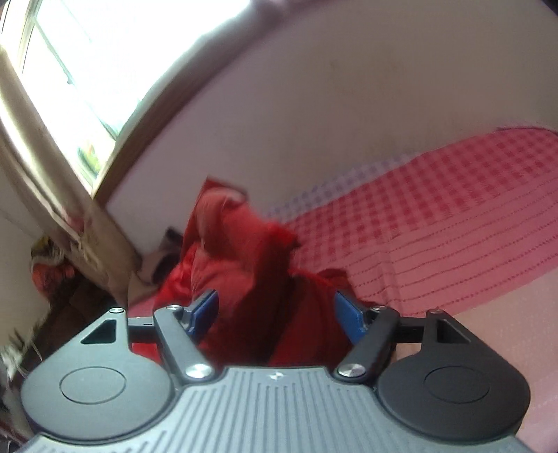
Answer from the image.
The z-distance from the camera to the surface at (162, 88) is 50.9 cm.
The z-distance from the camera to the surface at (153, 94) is 53.0 cm.
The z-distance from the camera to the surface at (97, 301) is 107.9 cm.
